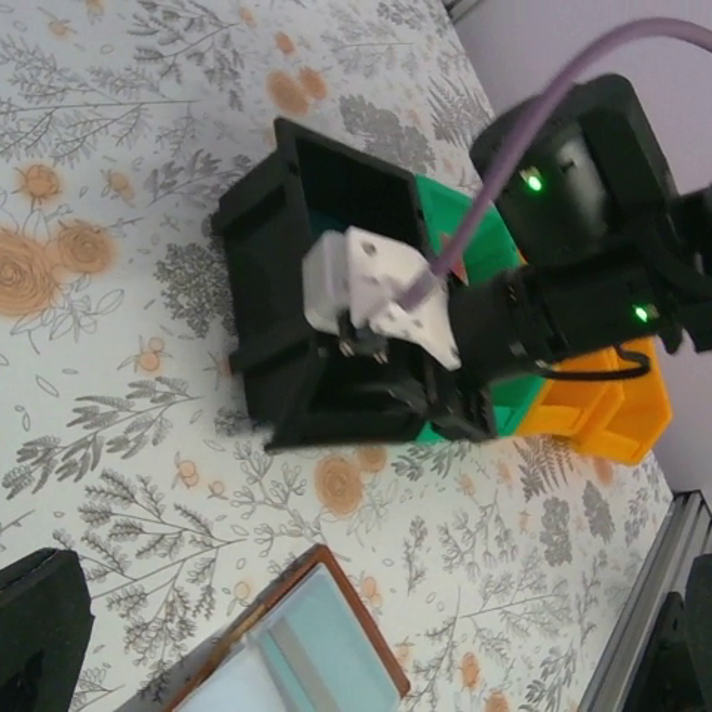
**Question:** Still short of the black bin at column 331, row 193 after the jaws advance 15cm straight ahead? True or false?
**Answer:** true

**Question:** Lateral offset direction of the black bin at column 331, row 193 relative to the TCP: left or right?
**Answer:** From what I can see, left.

